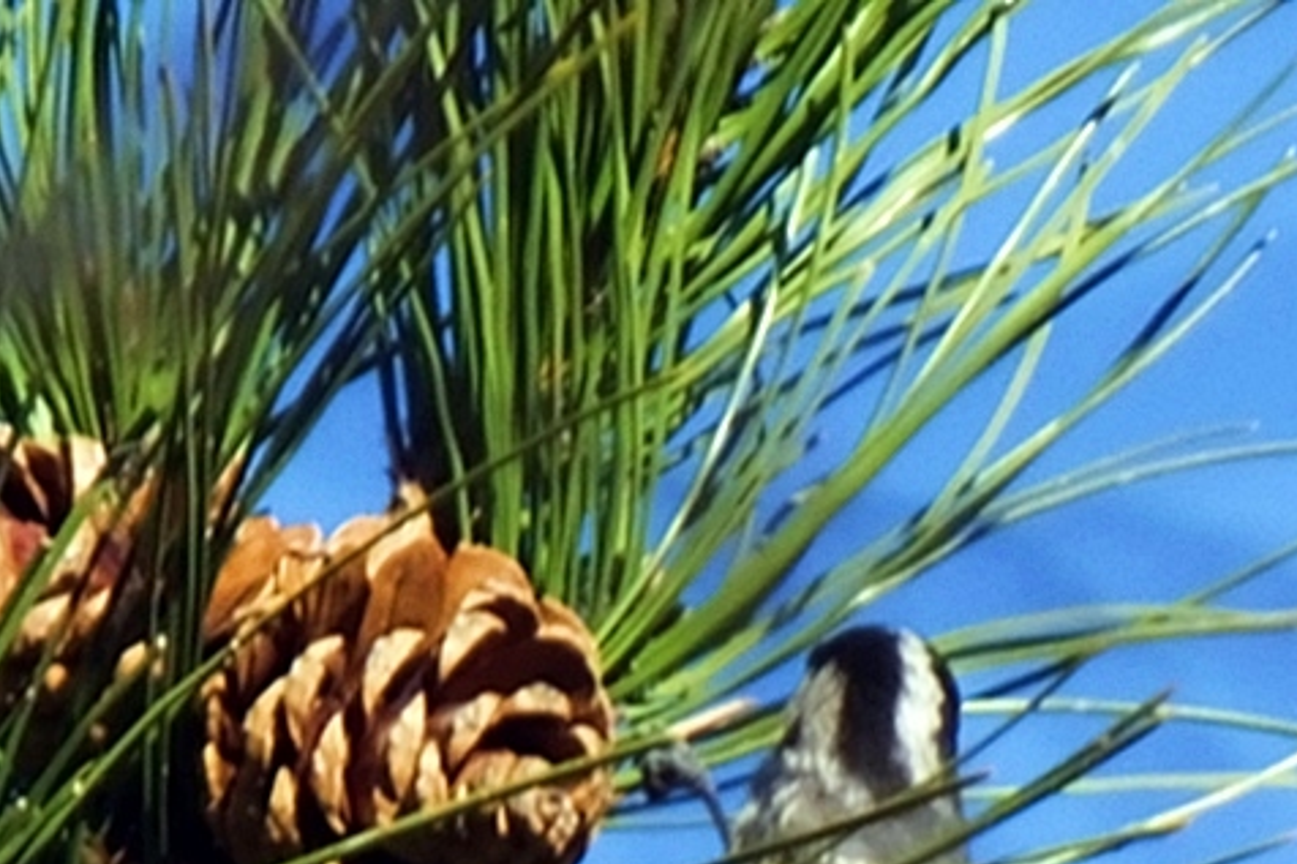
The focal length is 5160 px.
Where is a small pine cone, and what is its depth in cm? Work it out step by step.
Pixel: (399, 710)
Endpoints: (208, 606), (595, 824)
Span in pixels = √((595 - 208)² + (824 - 606)²) = 444 px
Real span ≈ 5.3 cm
Depth = focal length × real span / span in pixels = 5160 × 5.3 / 444 = 61.6 cm
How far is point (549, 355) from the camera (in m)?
0.65
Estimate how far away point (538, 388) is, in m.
0.65
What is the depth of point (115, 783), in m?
0.61
